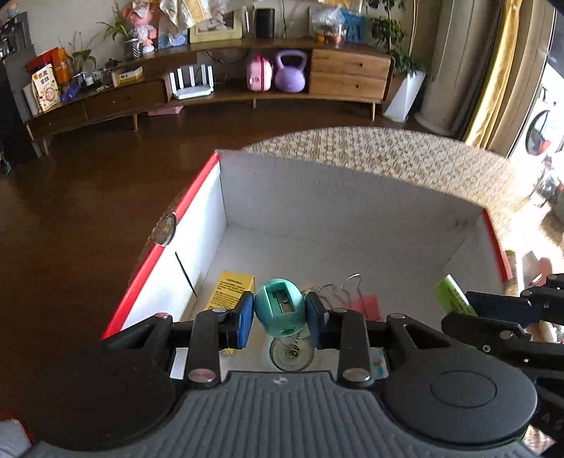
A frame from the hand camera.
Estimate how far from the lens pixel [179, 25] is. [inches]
Relative to the camera, pixel [179, 25] sits at a depth of 44.1in.
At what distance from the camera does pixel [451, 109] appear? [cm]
Looking through the camera, pixel [451, 109] is about 140.3cm away.
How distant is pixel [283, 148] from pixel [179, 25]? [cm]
Measured in 3D, the distance from pixel [179, 25] to pixel [283, 148] is 142.7cm.
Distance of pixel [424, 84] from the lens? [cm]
From the lens, pixel [424, 84] is about 147.2cm away.
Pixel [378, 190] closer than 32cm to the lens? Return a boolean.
True
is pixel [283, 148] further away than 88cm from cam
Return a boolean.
False
